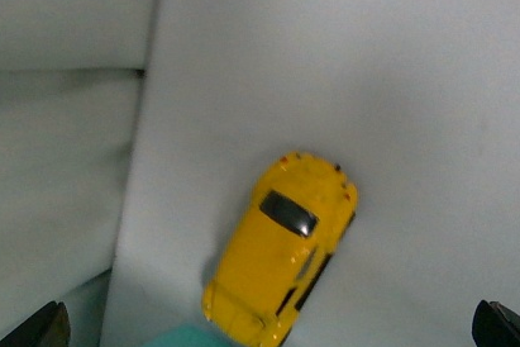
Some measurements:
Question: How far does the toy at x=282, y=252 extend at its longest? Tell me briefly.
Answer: close to 0.095 m

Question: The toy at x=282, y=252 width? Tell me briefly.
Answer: 0.043 m or so.

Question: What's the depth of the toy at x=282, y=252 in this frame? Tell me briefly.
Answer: The depth is 0.214 m.

